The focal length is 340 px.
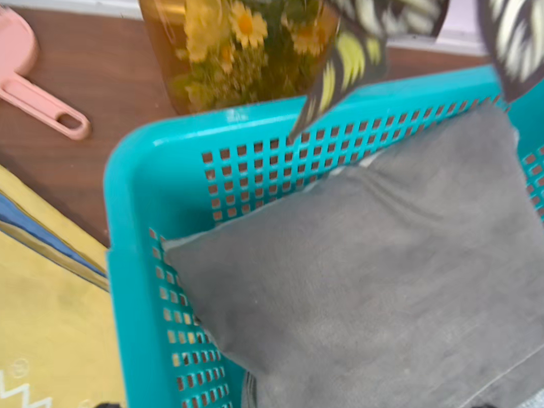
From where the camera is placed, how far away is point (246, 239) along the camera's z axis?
0.210 metres

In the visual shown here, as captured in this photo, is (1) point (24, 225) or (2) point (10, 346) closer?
(2) point (10, 346)

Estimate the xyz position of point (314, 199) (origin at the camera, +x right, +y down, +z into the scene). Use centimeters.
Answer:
(2.9, -0.3, 22.8)

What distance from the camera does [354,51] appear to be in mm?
113

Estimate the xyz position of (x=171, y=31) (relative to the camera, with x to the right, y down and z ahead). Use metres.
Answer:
(-0.068, -0.111, 0.239)

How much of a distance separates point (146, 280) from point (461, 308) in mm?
185

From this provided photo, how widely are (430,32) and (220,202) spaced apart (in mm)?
166

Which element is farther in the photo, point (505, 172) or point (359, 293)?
point (505, 172)

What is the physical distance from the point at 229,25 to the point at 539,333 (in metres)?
0.270

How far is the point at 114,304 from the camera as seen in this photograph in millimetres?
156

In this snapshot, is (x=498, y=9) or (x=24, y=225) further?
(x=24, y=225)

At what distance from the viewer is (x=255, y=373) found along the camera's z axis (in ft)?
0.613

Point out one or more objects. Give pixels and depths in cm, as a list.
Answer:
- pillowcase (380,299): 20.6 cm
- vase (180,20): 22.7 cm

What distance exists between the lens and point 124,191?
0.574 ft

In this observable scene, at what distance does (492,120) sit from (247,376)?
0.239 meters

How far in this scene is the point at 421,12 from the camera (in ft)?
0.373

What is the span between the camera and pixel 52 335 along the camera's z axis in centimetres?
23.6

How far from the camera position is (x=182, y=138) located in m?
0.190
